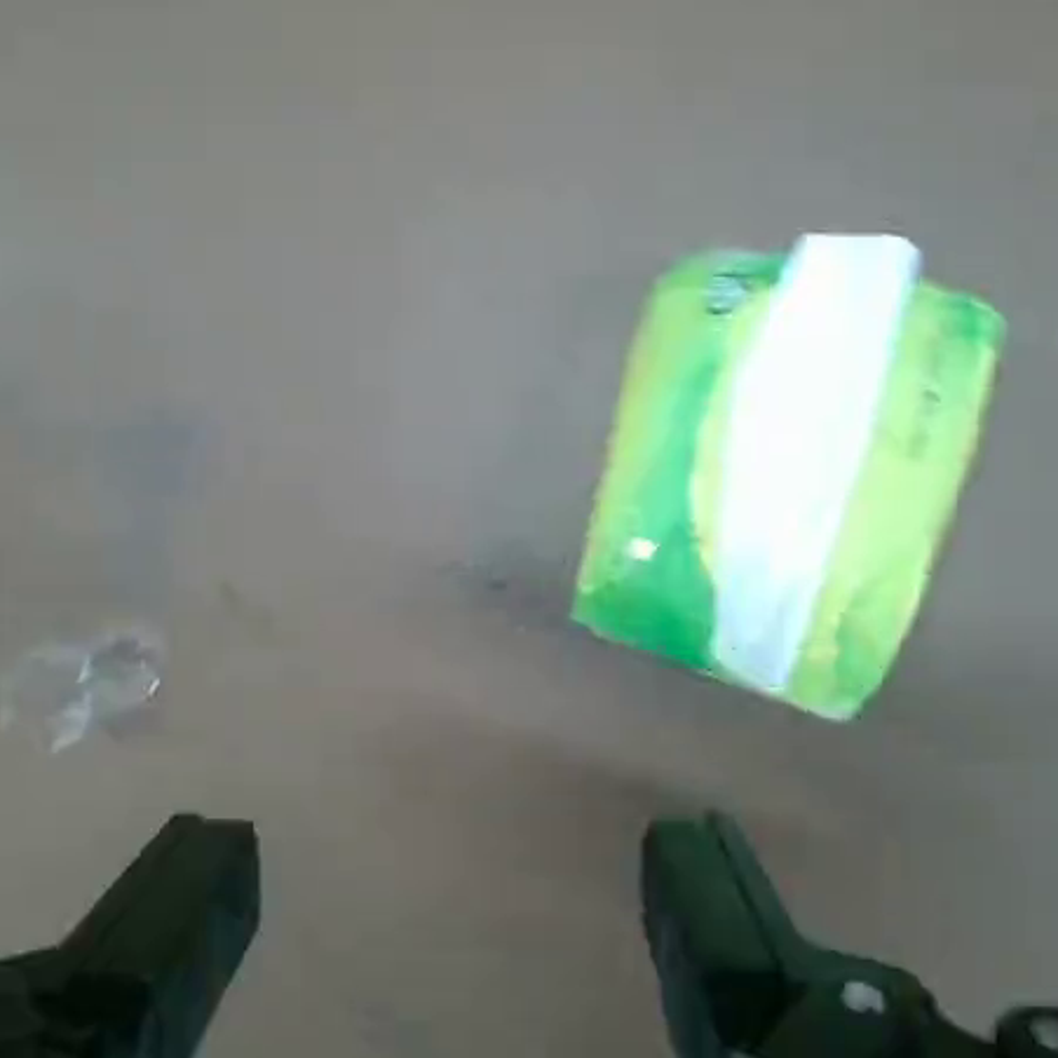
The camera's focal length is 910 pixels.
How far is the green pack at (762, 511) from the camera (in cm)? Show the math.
Real span ≈ 13.4 cm
Opposite edges: (706, 672), (859, 238)
Apparent span = sqrt((859 - 706)^2 + (672 - 238)^2) = 460 px
Distance from the camera = focal length * real span / apparent span = 910 * 13.4 / 460 = 26.5 cm
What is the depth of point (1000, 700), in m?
0.321
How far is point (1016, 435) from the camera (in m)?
0.316
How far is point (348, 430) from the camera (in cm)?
36.3
